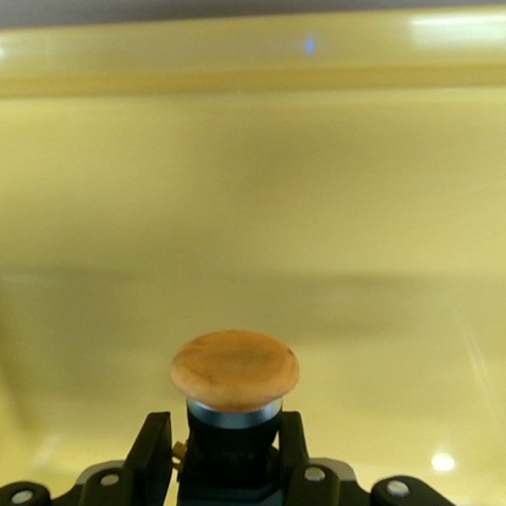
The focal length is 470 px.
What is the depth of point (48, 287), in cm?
22.0
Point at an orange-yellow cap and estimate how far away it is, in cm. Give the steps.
Position in the image: (232, 366)
Edge pixels: (171, 372), (300, 372)
Size in the image = 300 − 171 = 129 px
Actual size ≈ 3.8 cm
Depth = focal length × actual size ÷ size in the image = 470 × 3.8 ÷ 129 = 13.8 cm
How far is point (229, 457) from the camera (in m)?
0.14
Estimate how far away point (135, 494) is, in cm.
11.6
